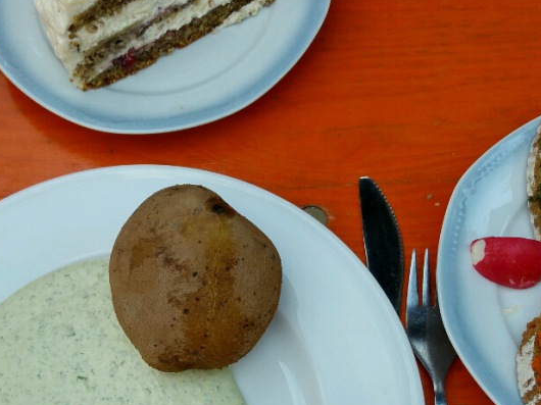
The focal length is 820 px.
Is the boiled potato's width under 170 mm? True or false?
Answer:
True
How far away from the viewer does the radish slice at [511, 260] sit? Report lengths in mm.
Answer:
About 390 mm
